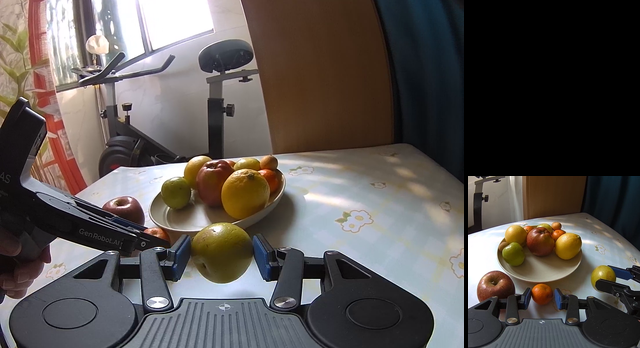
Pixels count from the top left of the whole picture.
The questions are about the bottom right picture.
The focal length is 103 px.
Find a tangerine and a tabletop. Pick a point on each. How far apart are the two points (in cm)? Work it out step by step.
Tangerine: at (542, 294), depth ~ 13.7 cm
Tabletop: at (606, 239), depth ~ 32.3 cm
Offset across the image ~ 27.8 cm
Depth offset = 32.3 - 13.7 = 18.6 cm
Straight-line distance = sqrt(offset across the image**2 + depth offset**2) = sqrt(27.8**2 + 18.6**2) = 33.4 cm
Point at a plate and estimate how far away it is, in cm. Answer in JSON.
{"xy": [530, 274], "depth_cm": 20.6}
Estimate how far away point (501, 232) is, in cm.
32.2
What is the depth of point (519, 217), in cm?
60.7
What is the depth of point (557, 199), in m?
0.410
